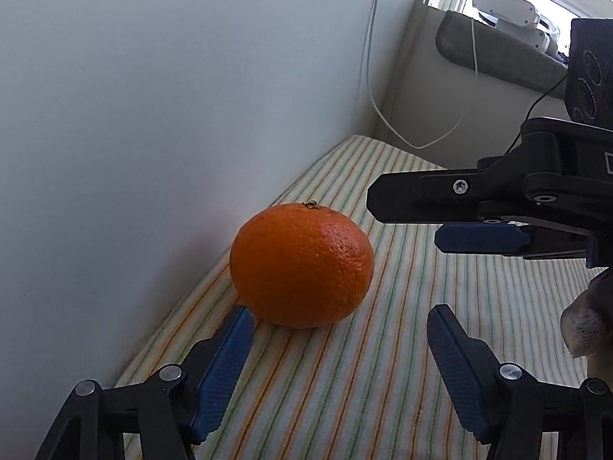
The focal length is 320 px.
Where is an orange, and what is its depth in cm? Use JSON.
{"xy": [302, 265], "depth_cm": 13.1}
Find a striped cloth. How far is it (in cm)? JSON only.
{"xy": [363, 425], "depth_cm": 12.3}
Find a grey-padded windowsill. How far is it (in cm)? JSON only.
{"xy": [491, 49], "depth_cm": 38.6}
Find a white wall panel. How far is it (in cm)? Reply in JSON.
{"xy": [142, 90], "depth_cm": 7.9}
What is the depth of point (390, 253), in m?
0.221
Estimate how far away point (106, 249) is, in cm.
9.0
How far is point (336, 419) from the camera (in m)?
0.124
